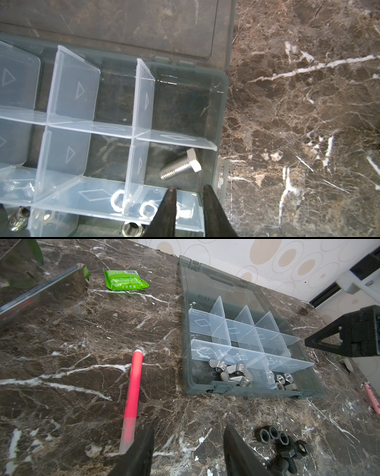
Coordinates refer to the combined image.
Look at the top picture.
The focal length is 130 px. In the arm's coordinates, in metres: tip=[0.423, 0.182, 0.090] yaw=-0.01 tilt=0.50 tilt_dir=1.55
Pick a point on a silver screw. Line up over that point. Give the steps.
Silver screw: at (180, 164)
Where the gripper would land: (188, 167)
Offset right in the picture ~ -0.009 m
Offset up in the picture ~ 0.002 m
Picture right, in the arm's axes = (cos(yaw), sin(yaw)) = (cos(-0.01), sin(-0.01)) = (1.000, -0.010)
Picture up, in the arm's axes = (-sin(yaw), cos(yaw)) = (0.010, 1.000)
Move = offset right * picture right + offset up * picture up = -0.009 * (1.000, -0.010) + 0.002 * (0.010, 1.000) = (-0.009, 0.002) m
New position = tip + move = (0.423, 0.182) + (-0.009, 0.002) = (0.414, 0.184) m
Length of the move = sqrt((-0.009)**2 + 0.002**2) = 0.009 m
Lined up before the move (within 0.02 m)? 0.009 < 0.02, so yes
